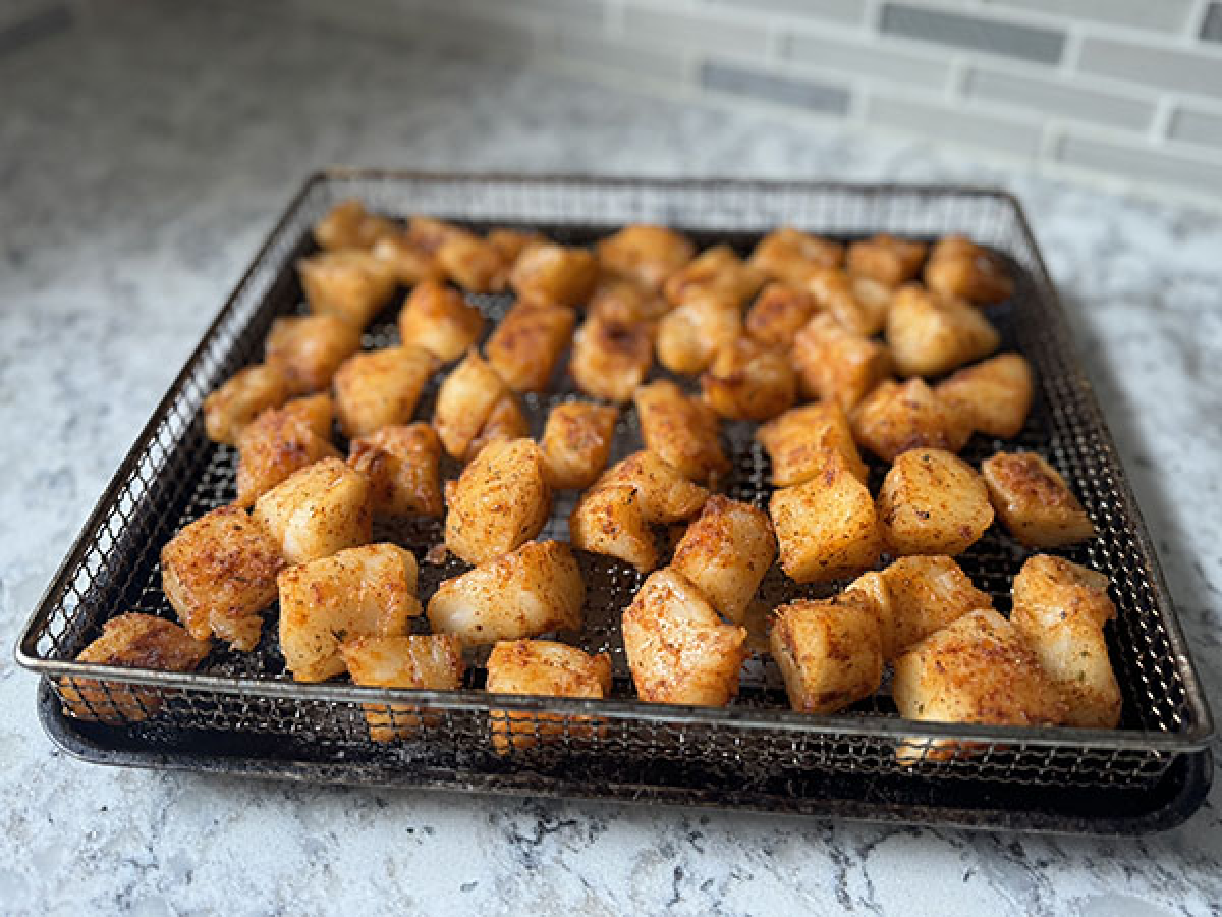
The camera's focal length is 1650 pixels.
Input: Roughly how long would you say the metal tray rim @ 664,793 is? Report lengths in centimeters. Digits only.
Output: 26.5
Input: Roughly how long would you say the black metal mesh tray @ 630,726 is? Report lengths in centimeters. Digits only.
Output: 27.2
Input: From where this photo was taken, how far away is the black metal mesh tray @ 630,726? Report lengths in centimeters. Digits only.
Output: 39.1
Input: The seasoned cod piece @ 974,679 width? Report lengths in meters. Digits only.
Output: 0.038
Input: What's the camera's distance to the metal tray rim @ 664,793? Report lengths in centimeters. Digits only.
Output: 38.8
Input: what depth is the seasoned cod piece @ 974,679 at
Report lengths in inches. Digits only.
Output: 15.2
